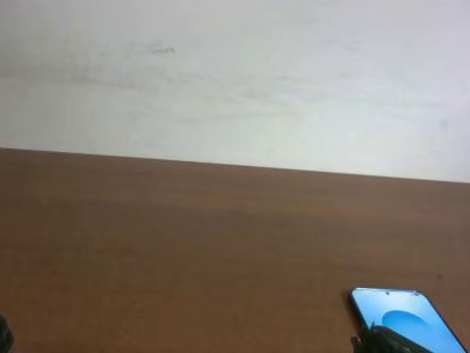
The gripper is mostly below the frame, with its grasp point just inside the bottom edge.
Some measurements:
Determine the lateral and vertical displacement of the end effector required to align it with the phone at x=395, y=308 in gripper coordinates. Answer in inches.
It's 7.5 in right and 6.5 in down.

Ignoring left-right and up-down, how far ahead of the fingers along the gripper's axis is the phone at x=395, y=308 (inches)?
Something like 8.0 in.

